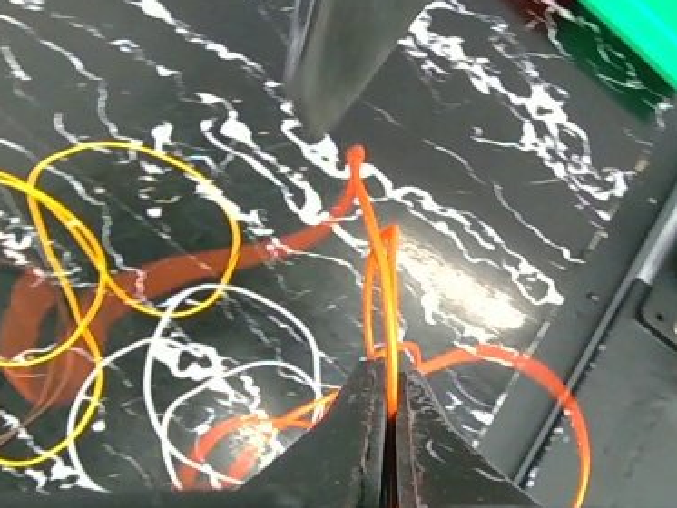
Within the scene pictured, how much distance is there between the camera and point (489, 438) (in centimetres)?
9.7

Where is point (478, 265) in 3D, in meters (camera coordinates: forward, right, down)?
(0.497, 0.100, 0.009)

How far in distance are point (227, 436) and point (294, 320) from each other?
8.3 cm

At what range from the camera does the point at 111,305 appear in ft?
1.44

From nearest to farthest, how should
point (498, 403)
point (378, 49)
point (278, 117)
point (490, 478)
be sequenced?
point (490, 478)
point (378, 49)
point (498, 403)
point (278, 117)

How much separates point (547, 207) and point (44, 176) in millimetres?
346

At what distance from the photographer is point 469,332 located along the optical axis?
0.48 m

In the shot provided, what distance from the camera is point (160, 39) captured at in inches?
19.89

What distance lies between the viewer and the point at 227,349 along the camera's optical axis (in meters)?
0.44

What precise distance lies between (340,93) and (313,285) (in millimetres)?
335

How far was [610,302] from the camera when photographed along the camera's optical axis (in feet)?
1.67

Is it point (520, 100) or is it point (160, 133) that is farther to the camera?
point (520, 100)

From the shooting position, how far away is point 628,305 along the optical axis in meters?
0.51

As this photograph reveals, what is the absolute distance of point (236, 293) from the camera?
0.46 meters

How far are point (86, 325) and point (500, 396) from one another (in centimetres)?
26.7

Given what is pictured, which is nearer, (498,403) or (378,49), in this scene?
(378,49)

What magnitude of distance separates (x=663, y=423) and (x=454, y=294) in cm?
17.8

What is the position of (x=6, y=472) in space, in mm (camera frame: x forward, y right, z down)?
(399, -182, 121)

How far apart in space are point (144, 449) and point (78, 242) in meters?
0.13

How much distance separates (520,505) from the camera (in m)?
0.07

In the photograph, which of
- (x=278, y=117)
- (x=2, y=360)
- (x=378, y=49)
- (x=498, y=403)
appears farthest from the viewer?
(x=278, y=117)

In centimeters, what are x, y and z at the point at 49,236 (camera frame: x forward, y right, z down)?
(44.7, -17.4, -1.0)

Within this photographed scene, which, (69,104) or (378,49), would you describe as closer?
(378,49)
